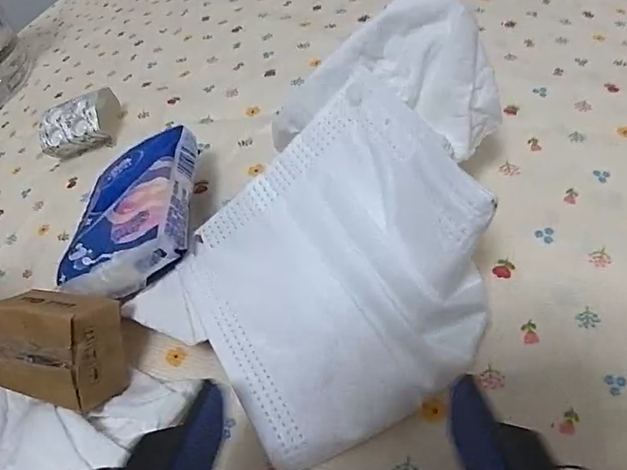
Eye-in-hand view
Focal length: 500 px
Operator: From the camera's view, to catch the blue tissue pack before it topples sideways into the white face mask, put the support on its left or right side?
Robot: right
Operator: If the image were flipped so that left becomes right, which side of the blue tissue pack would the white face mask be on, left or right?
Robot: left
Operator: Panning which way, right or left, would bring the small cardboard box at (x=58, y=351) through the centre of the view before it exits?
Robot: left
